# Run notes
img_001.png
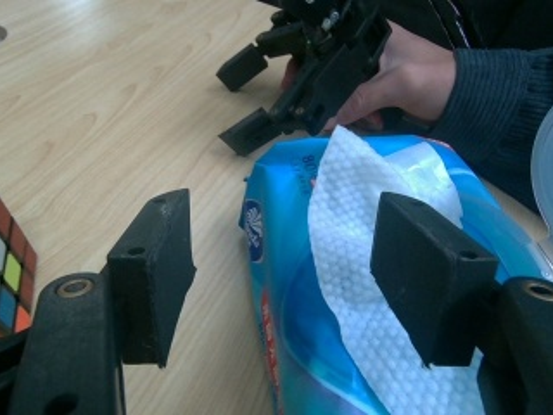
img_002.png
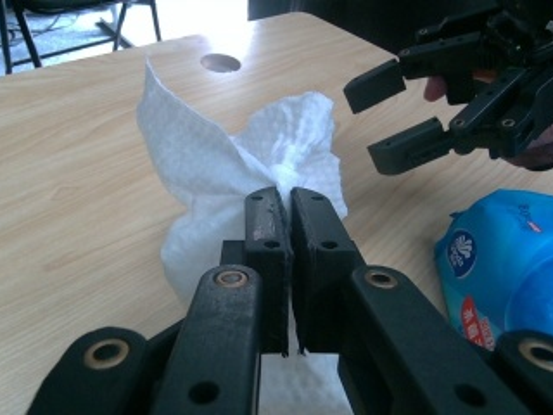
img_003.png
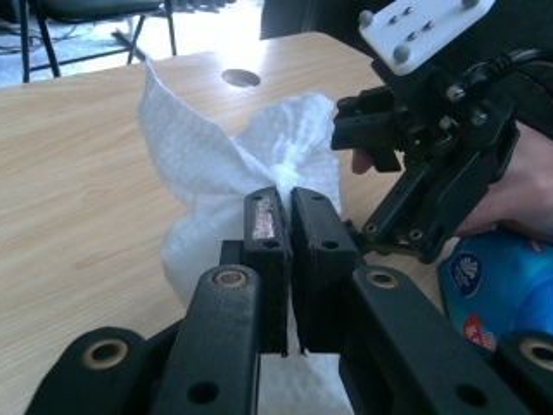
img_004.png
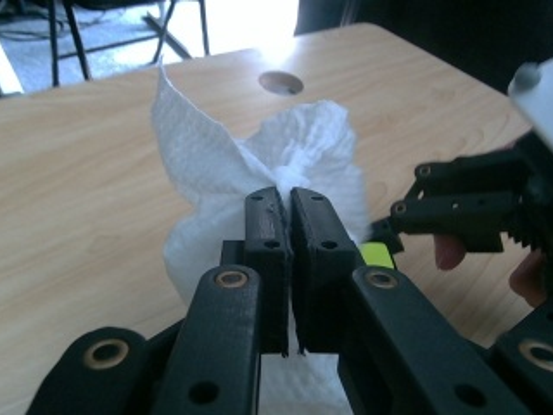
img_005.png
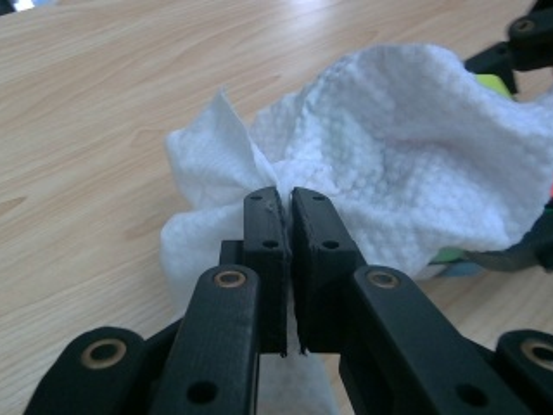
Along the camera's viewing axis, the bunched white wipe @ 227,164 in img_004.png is 124 millimeters out.
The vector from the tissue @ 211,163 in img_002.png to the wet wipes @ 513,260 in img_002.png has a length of 186 millimeters.
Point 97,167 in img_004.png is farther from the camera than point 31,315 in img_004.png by 83 millimeters.
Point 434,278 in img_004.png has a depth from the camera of 267 millimeters.
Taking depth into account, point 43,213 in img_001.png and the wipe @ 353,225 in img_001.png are 190 millimeters apart.
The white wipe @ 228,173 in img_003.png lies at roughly 128 millimeters from the camera.
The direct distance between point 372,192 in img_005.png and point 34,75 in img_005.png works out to 255 millimeters.
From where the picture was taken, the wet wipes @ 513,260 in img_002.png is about 222 millimeters away.
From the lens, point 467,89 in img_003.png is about 179 millimeters away.
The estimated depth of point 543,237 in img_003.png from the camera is 244 millimeters.
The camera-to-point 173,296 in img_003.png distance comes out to 241 millimeters.
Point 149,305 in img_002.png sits 225 millimeters from the camera.
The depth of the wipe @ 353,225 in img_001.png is 154 millimeters.
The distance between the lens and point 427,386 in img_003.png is 49 millimeters.
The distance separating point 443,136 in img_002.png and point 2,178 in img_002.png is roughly 308 millimeters.
